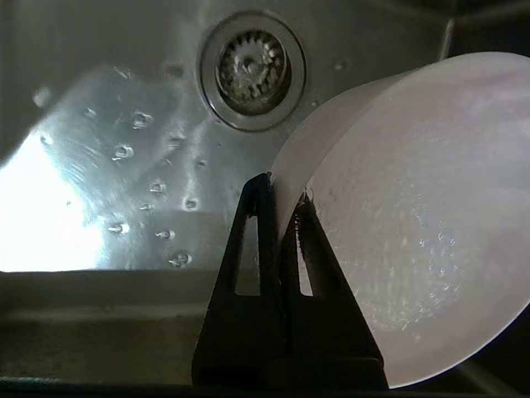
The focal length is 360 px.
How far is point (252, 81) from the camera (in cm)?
38.1
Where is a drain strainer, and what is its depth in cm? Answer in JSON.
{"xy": [252, 65], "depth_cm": 37.7}
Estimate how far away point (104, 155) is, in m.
0.349
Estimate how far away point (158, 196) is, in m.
0.377
